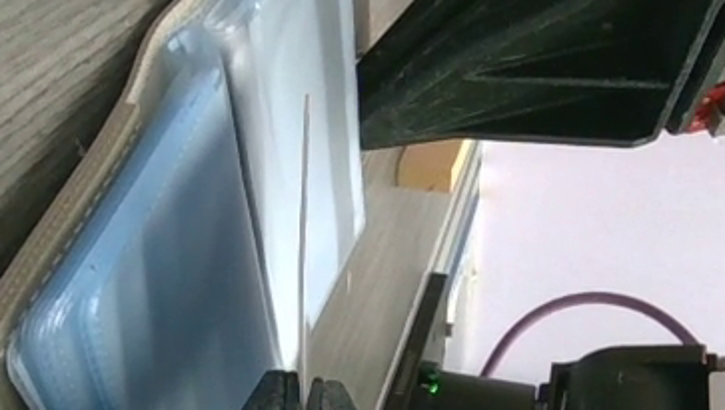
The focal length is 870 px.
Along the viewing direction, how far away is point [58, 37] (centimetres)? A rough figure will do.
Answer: 12cm.
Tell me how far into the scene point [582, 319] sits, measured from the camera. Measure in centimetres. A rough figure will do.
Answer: 75cm.
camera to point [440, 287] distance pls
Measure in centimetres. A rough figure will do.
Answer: 50cm.
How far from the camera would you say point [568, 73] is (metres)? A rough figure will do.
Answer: 0.21m.
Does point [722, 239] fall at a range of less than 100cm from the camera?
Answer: Yes.
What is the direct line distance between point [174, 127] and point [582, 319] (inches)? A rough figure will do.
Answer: 26in.
